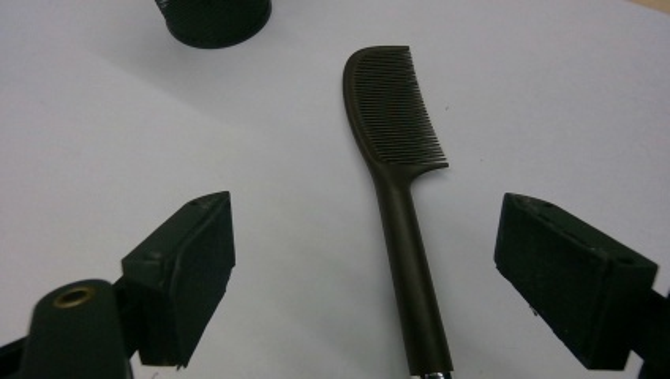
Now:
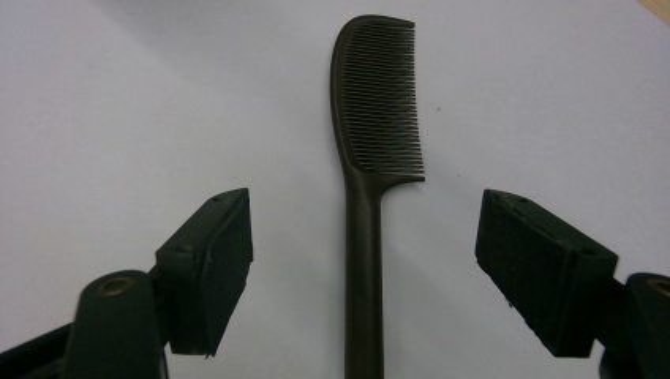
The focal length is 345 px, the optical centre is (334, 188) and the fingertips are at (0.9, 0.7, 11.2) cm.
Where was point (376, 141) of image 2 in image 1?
[395, 139]
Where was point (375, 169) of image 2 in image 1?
[399, 161]
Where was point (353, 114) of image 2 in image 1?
[369, 120]
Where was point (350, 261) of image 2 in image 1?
[390, 247]
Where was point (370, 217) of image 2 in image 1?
[402, 205]
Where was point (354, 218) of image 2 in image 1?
[387, 207]
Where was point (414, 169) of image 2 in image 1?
[437, 157]
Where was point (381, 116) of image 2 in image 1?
[395, 118]
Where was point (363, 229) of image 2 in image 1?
[397, 213]
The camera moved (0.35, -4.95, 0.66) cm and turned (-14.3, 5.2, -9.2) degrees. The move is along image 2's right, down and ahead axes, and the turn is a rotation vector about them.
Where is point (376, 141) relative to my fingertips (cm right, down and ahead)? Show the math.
In image 1: (395, 139)
Lens distortion: small
Without the rotation = (395, 139) rotated by (14.3, -5.2, 9.2) degrees = (381, 56)
Shift in y = 56 - 141 = -85 px
Pixels from centre = 56 - 188 = -132 px
Depth = (focal length * move down - pixels from centre * move ahead) / shift = (345 * (-4.95) - (-132) * 0.66) / (-85) = (-1707.75 - (-87.12)) / (-85) = -1620.63 / (-85) = 19.1 cm
Right of the camera = (x - centre x) * depth / focal length = (376 - 334) * 19.1 / 345 = 2.3 cm
Down from the camera = (y - centre y) * depth / focal length = (141 - 188) * 19.1 / 345 = -2.6 cm
Offset = (right, down, depth) - fingertips = (2.3, -2.6, 19.1) - (0.9, 0.7, 11.2) = (1.4, -3.3, 7.9) cm
Would the fingertips close on that exact spot? no
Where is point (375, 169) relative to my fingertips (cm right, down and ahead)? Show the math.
In image 1: (399, 161)
Lens distortion: small
Without the rotation = (399, 161) rotated by (14.3, -5.2, 9.2) degrees = (380, 81)
Shift in y = 81 - 169 = -88 px
Pixels from centre = 81 - 188 = -107 px
Depth = (focal length * move down - pixels from centre * move ahead) / shift = (345 * (-4.95) - (-107) * 0.66) / (-88) = (-1707.75 - (-70.62)) / (-88) = -1637.13 / (-88) = 18.6 cm
Right of the camera = (x - centre x) * depth / focal length = (375 - 334) * 18.6 / 345 = 2.2 cm
Down from the camera = (y - centre y) * depth / focal length = (169 - 188) * 18.6 / 345 = -1.0 cm
Offset = (right, down, depth) - fingertips = (2.2, -1.0, 18.6) - (0.9, 0.7, 11.2) = (1.3, -1.7, 7.4) cm
Would the fingertips close on that exact spot? no
